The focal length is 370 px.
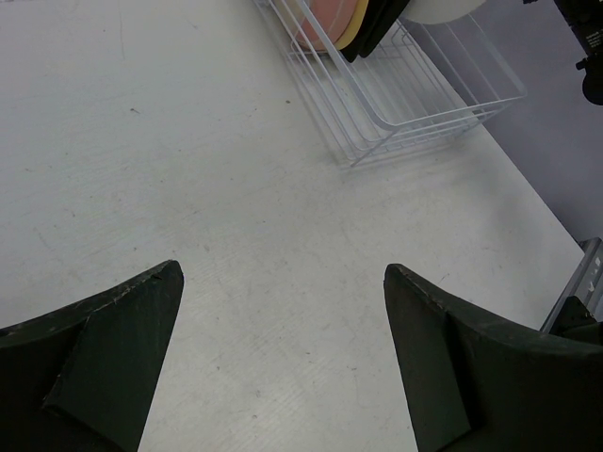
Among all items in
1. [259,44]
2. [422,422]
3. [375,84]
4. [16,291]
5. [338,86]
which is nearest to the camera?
[422,422]

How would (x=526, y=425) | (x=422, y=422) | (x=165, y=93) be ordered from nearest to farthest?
(x=526, y=425) < (x=422, y=422) < (x=165, y=93)

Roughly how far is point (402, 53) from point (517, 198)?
1.134 ft

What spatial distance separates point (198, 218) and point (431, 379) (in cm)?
33.2

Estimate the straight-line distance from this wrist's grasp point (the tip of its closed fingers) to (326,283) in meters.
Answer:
0.29

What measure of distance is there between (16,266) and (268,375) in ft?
0.80

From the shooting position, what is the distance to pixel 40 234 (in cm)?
32.6

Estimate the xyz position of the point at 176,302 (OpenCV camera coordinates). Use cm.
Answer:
(-4.7, 2.9, 14.8)

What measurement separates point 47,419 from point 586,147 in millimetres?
840

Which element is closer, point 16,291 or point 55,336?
point 55,336

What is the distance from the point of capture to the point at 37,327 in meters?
0.08

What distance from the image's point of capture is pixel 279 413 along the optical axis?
13.82 inches

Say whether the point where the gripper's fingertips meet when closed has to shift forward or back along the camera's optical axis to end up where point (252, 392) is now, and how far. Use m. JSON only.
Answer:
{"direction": "forward", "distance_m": 0.199}

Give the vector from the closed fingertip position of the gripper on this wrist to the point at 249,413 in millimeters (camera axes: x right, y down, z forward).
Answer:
(-36, 154, 191)

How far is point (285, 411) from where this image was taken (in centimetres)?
35.4

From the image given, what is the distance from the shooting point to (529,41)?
64.6cm

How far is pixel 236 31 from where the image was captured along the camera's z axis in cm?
53.4

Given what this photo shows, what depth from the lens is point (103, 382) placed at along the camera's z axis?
92 millimetres

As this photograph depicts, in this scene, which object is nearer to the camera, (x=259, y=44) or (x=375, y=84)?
(x=259, y=44)

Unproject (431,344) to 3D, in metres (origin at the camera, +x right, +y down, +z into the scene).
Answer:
(0.036, 0.030, 0.098)

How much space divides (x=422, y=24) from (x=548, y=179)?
1.320 feet

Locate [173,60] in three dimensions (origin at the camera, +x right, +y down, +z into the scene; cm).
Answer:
(-15.3, -21.4, 46.4)

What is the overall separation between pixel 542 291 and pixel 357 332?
36.8 cm

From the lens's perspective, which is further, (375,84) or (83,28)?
(375,84)

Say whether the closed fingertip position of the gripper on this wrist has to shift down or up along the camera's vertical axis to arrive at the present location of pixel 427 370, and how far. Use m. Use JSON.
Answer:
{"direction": "down", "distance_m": 0.022}

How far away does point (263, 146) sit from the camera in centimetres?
47.1

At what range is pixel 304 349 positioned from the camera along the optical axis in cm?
38.7
